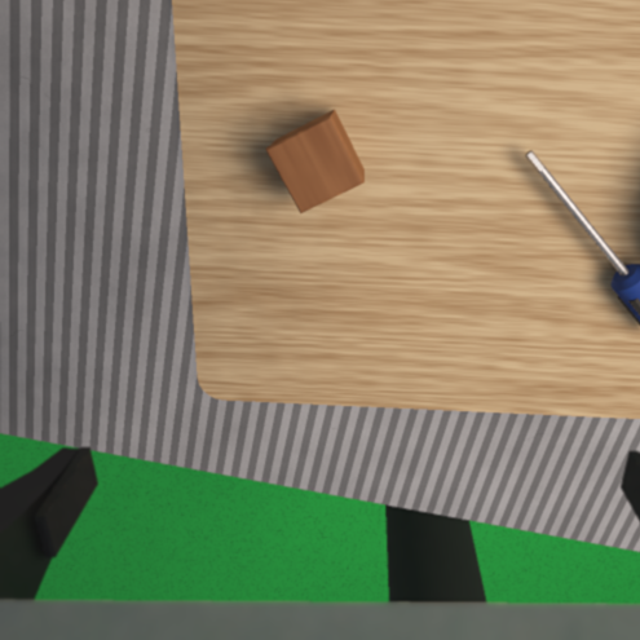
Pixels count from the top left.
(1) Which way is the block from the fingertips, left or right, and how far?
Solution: 18 mm to the left
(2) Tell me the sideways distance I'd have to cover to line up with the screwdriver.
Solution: 128 mm to the right
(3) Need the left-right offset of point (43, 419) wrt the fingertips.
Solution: 181 mm to the left
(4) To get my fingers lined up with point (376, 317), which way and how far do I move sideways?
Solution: 8 mm to the right
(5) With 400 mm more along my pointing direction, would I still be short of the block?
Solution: no
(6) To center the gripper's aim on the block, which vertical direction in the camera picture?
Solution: up
